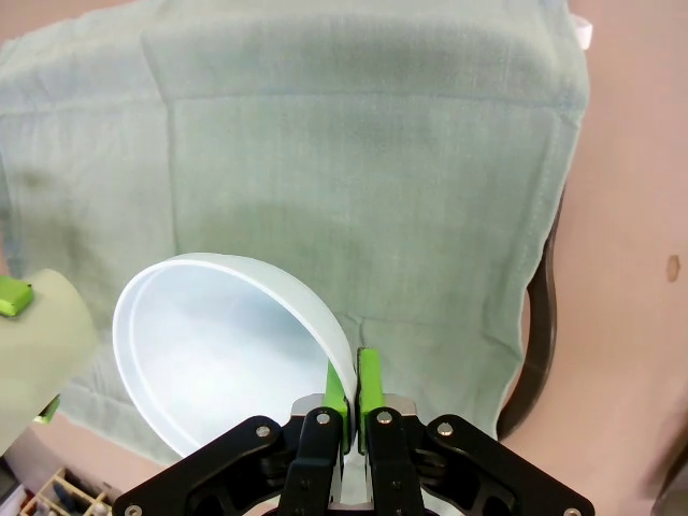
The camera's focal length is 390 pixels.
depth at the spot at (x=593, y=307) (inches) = 7.0
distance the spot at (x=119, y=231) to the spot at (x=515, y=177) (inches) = 8.7
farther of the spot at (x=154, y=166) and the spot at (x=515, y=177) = spot at (x=154, y=166)
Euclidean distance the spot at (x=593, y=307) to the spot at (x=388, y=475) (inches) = 6.2
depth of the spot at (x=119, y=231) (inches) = 8.4
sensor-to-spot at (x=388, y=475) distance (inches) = 3.2
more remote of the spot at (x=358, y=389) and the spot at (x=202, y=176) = spot at (x=202, y=176)
